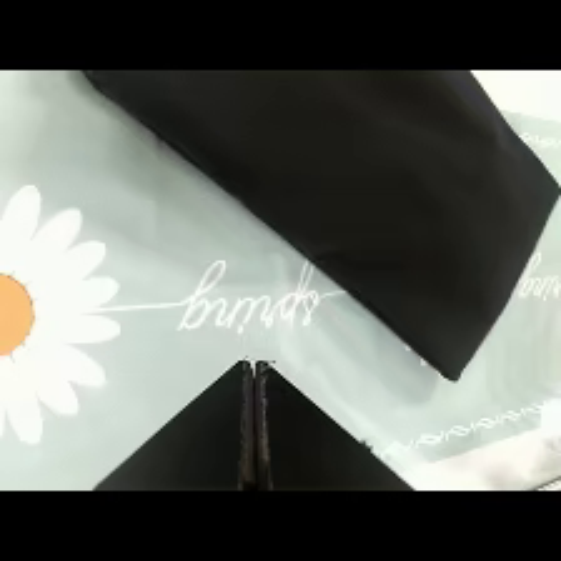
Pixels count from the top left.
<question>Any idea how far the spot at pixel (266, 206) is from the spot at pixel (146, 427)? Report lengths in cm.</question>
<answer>approximately 14.0 cm</answer>
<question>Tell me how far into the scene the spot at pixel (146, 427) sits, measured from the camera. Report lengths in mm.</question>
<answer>approximately 314 mm</answer>
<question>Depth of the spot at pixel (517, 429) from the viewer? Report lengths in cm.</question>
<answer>approximately 51.9 cm</answer>
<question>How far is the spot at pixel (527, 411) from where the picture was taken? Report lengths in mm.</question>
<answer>approximately 527 mm</answer>
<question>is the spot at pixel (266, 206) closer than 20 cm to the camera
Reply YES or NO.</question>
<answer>NO</answer>
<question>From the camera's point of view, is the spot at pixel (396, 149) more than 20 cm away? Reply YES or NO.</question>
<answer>YES</answer>
